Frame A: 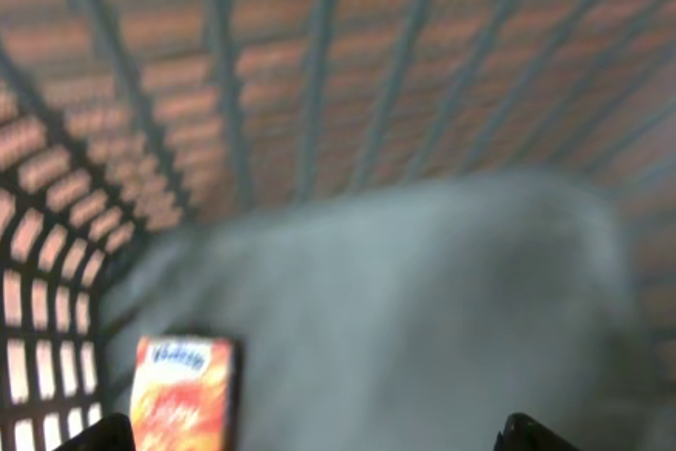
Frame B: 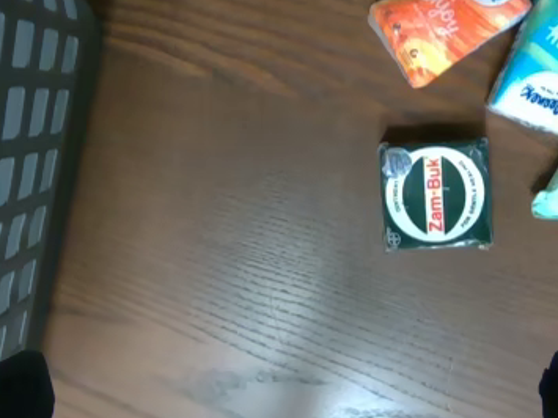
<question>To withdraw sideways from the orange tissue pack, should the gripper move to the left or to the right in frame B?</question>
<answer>left</answer>
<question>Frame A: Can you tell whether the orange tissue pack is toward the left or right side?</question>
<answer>left</answer>
